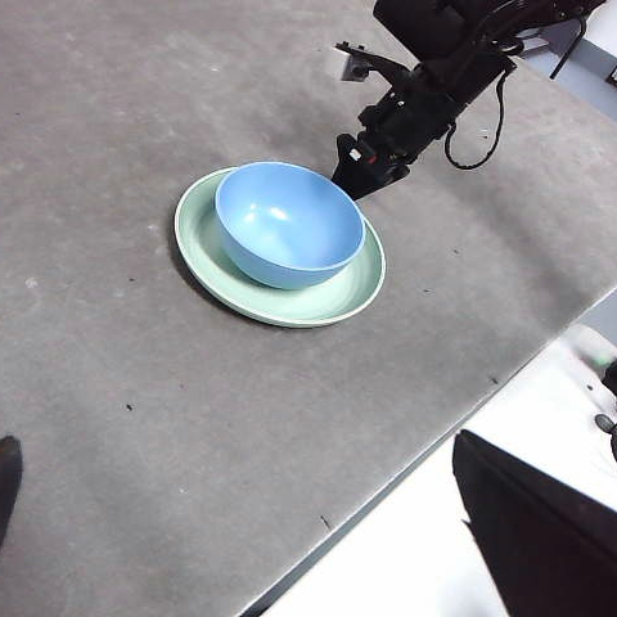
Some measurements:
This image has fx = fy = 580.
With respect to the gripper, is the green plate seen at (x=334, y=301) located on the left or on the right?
right
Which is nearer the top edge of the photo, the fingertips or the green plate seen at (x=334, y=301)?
the green plate seen at (x=334, y=301)
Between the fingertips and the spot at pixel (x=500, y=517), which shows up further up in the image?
the fingertips
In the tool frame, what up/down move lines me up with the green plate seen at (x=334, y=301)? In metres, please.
0.107m down
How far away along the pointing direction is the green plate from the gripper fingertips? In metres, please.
approx. 0.393m
